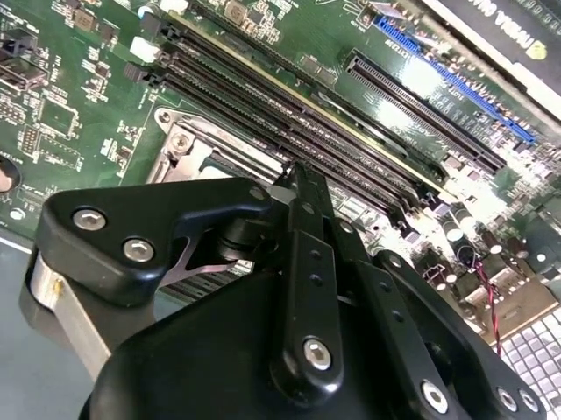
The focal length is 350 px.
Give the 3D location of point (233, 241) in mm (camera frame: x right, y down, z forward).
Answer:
(-14, 11, 106)

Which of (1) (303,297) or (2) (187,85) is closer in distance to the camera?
(1) (303,297)

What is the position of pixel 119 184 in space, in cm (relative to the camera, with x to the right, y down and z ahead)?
(-8.8, -1.3, 19.0)

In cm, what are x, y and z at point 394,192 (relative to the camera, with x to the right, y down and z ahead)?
(6.0, -0.7, 18.0)

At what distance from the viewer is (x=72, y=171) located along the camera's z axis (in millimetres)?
187

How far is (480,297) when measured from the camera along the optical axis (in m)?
0.202

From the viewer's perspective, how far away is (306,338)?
0.213 feet

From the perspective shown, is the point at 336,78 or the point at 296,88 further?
the point at 336,78

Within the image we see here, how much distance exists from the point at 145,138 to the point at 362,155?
0.108 meters

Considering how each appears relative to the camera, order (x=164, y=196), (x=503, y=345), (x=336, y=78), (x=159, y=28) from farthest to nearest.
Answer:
(x=503, y=345), (x=336, y=78), (x=159, y=28), (x=164, y=196)

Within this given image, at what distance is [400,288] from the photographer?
0.108 meters

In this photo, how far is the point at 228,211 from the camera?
0.327ft

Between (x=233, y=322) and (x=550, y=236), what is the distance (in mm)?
188

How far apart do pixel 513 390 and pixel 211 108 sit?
147mm

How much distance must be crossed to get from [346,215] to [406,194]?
0.110 ft

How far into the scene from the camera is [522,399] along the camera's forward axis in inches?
3.15

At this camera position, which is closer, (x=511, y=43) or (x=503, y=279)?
(x=511, y=43)

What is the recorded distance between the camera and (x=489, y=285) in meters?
0.181

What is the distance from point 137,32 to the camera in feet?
0.484

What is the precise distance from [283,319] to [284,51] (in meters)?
0.120

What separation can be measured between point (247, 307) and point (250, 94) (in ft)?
0.359

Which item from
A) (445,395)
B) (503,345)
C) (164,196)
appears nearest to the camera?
(445,395)

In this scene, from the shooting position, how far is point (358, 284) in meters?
0.092
